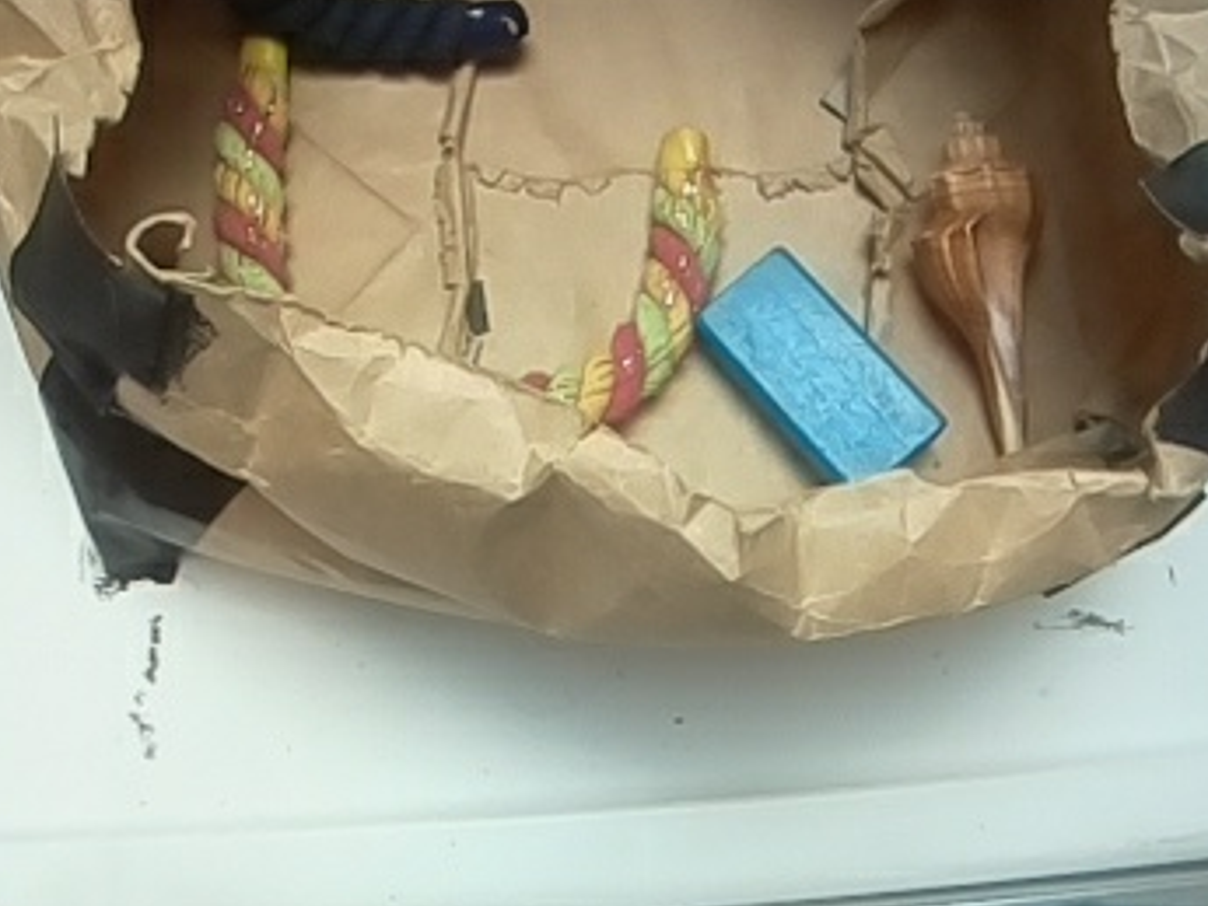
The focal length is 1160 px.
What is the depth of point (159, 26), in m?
0.293
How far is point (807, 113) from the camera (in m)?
0.300
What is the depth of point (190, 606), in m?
0.302
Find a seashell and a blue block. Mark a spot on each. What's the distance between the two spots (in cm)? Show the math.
Seashell: at (978, 260), depth ≈ 27.5 cm
Blue block: at (821, 365), depth ≈ 27.8 cm
Offset across the image ≈ 4.6 cm
Depth offset = 27.8 - 27.5 = 0.3 cm
Total distance = √(offset across the image² + depth offset²) = √(4.6² + 0.3²) = 4.6 cm
